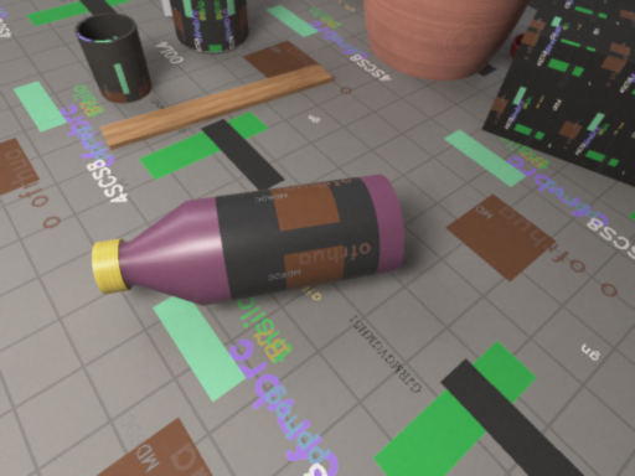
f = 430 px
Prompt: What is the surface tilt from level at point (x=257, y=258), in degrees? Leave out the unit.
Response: 51

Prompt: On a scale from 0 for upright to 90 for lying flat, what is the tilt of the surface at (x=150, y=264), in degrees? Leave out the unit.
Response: 40

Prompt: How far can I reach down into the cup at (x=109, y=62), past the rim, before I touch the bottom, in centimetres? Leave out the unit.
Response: 5.5

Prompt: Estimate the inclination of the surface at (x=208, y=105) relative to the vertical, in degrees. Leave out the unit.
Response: 90

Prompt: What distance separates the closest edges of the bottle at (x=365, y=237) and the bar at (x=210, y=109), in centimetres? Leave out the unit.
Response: 12.2

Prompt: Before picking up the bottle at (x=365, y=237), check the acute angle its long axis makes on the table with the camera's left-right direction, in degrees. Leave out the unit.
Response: 14

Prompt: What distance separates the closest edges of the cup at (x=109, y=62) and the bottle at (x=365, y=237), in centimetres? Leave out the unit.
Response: 17.2

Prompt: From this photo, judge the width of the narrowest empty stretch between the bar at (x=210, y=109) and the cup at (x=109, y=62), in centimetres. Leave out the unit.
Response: 2.7

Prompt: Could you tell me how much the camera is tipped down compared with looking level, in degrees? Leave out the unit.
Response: 53

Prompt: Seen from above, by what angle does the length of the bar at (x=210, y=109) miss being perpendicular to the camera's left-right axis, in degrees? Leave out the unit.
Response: 55

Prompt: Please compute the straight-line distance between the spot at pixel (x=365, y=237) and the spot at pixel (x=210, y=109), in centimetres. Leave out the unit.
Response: 21.2

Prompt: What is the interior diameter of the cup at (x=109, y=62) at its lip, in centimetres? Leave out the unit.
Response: 4.2

